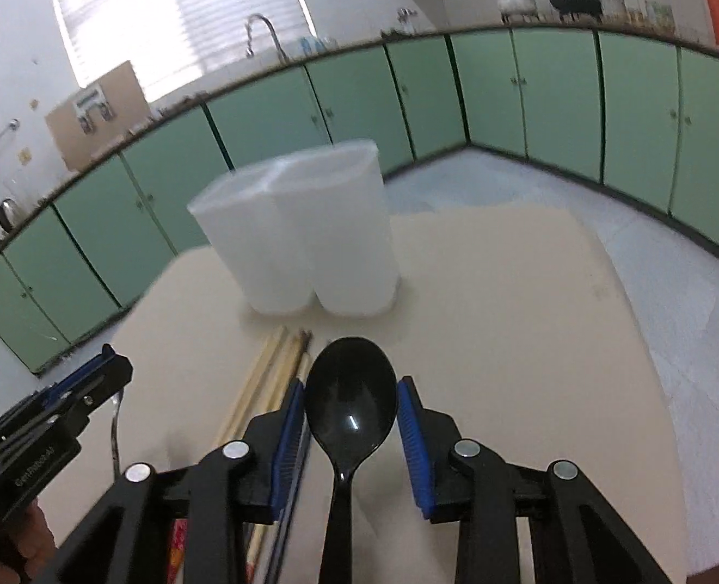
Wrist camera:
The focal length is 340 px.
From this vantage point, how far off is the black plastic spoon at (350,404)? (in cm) About 10.7 cm from the camera.
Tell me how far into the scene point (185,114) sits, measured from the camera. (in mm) About 1175 mm from the camera.
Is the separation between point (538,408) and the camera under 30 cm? Yes.
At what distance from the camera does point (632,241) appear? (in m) 0.937 m or so.
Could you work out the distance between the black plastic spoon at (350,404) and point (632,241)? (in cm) My estimate is 134.5 cm.
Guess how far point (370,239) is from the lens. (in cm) Looks like 22.7 cm.
